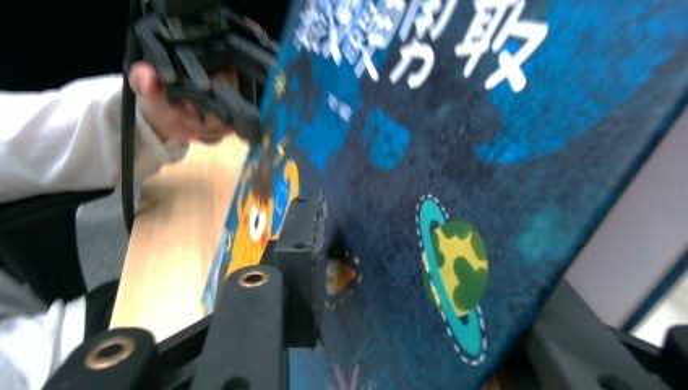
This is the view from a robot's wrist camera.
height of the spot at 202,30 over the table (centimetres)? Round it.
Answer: 19 cm
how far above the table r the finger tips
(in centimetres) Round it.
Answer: 17 cm
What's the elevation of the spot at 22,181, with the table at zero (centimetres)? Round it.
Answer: 4 cm
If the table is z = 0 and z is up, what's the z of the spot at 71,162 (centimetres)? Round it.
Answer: 6 cm
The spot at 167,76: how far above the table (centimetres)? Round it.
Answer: 17 cm
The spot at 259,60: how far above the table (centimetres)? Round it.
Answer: 17 cm
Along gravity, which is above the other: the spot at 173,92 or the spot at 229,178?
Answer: The spot at 173,92
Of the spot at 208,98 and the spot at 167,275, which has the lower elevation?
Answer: The spot at 167,275
